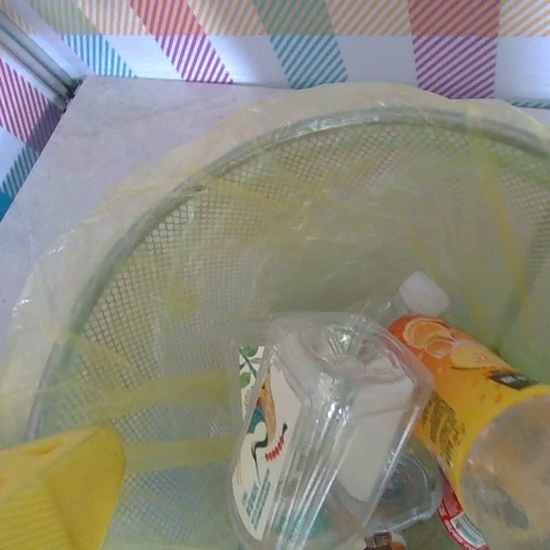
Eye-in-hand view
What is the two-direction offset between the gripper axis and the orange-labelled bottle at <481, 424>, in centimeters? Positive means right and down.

5.2, 5.1

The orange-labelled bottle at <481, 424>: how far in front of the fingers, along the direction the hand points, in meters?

0.058

